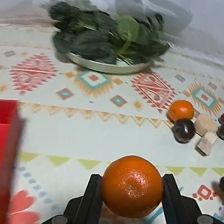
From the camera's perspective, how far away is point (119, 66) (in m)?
0.304

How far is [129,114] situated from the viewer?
26.3 centimetres

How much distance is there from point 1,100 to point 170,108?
0.198m

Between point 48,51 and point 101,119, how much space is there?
17.4 cm

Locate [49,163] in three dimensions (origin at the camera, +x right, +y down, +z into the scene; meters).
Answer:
(-0.060, 0.048, 0.193)

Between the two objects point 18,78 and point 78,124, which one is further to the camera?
point 18,78

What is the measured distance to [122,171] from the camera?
0.343 ft

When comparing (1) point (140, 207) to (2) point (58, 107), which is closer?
(1) point (140, 207)

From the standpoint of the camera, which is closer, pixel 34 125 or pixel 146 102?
pixel 34 125

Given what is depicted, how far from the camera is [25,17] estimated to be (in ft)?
1.308

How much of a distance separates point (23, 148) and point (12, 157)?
0.020 m

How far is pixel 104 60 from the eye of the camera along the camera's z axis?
0.307 m

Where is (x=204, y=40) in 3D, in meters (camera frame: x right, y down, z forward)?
(0.203, -0.163, 0.423)

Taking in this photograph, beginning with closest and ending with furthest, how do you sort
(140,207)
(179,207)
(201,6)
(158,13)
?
(179,207)
(140,207)
(158,13)
(201,6)

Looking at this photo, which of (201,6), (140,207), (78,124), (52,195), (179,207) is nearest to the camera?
(179,207)

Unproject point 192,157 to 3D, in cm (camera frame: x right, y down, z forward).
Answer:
(9.4, 5.3, 23.0)

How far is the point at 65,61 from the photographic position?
0.325 m

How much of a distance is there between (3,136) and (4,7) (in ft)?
1.107

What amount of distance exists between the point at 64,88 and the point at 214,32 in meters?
0.360

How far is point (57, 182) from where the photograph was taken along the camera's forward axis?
0.591ft

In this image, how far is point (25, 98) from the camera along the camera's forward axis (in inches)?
9.84

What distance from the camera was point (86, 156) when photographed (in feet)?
0.679

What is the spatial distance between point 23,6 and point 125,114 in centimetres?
34.7
